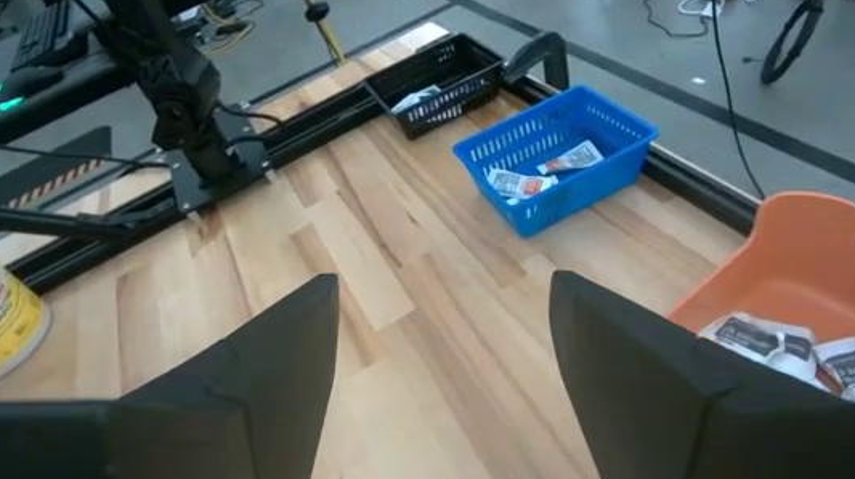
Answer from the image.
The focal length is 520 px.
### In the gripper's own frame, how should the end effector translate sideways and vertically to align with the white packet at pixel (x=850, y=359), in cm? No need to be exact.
27 to the right, then 15 down

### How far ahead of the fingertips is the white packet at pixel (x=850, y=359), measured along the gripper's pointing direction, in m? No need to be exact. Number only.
0.17

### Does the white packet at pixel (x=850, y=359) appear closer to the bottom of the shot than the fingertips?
yes

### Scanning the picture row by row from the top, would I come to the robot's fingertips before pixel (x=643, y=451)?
yes

